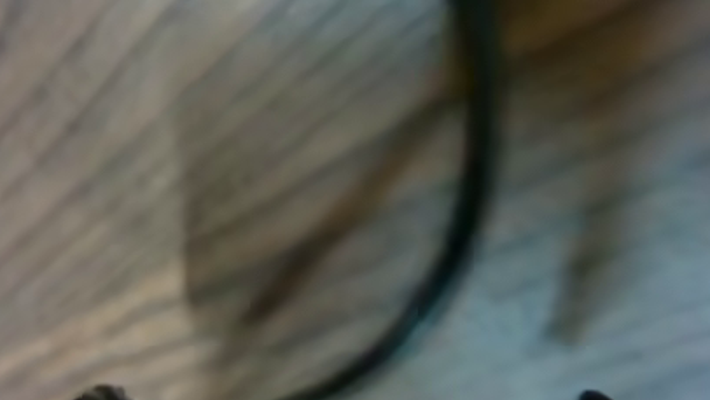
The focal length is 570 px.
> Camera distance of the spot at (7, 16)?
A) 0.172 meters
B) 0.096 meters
B
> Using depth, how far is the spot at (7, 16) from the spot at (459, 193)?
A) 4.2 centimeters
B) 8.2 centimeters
B
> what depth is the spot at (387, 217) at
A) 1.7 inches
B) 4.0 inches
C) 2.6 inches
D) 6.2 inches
B
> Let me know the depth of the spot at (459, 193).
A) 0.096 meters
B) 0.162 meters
A
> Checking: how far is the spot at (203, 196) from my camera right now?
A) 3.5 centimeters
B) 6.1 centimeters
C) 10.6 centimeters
C
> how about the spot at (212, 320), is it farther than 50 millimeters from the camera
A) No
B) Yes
B
